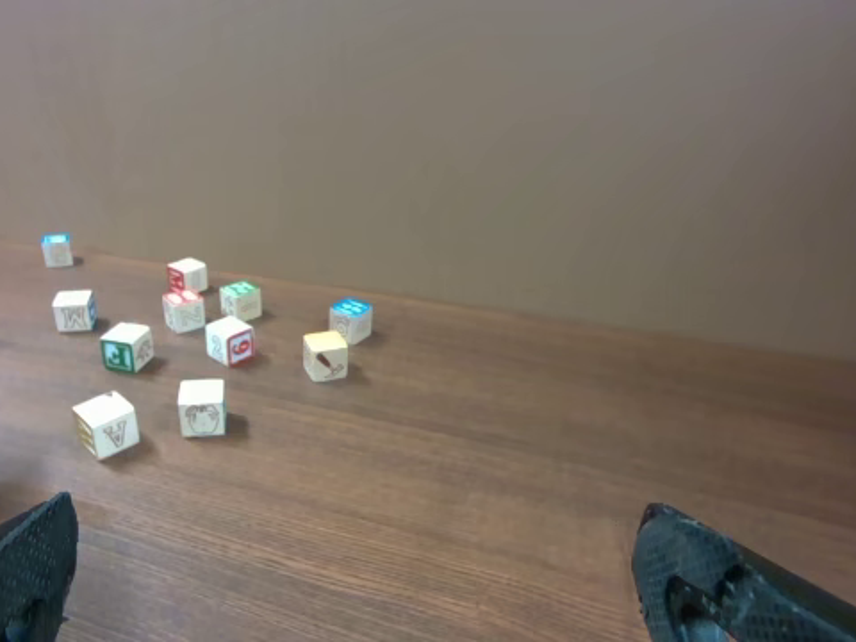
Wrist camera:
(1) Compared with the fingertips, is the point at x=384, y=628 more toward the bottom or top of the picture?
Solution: Bottom.
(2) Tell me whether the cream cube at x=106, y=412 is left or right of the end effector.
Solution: Left.
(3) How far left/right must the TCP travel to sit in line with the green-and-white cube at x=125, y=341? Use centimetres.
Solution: Left: 19.2 cm.
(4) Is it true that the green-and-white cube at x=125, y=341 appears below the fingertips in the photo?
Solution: No.
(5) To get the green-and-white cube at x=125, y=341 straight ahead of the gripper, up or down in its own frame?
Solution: Down.
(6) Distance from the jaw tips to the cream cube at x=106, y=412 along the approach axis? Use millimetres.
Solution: Approx. 248 mm.
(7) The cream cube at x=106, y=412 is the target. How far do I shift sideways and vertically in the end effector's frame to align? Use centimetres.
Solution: Left: 16.8 cm / down: 14.4 cm.
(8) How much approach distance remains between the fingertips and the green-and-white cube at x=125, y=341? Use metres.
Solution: Approx. 0.351 m.
